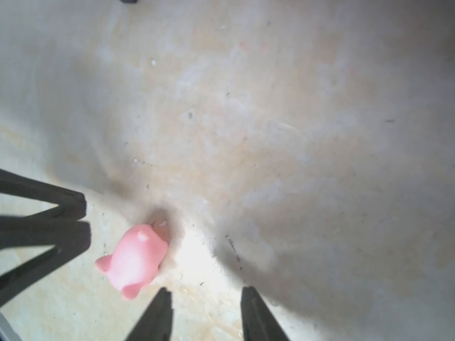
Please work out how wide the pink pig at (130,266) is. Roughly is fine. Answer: Approximately 4cm
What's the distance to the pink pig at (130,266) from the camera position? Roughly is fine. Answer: Approximately 11cm
